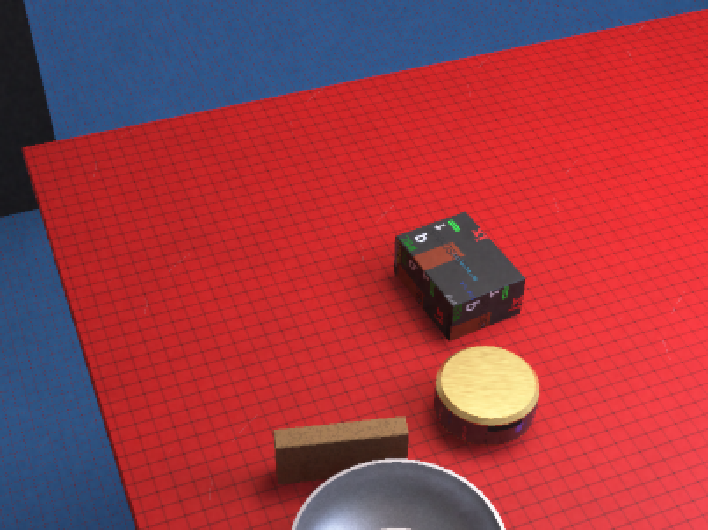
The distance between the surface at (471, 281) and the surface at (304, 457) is 9.0 in.
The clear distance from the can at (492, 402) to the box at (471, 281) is 1.4 in.
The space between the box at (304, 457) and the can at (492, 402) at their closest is 1.6 in.
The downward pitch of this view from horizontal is 43 deg.
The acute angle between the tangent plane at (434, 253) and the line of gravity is 90 deg.
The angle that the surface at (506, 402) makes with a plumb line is 90 deg.
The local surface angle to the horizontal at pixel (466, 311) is 89 deg.
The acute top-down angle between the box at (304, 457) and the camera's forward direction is 82 deg.
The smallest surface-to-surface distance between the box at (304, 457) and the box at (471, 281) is 5.1 in.
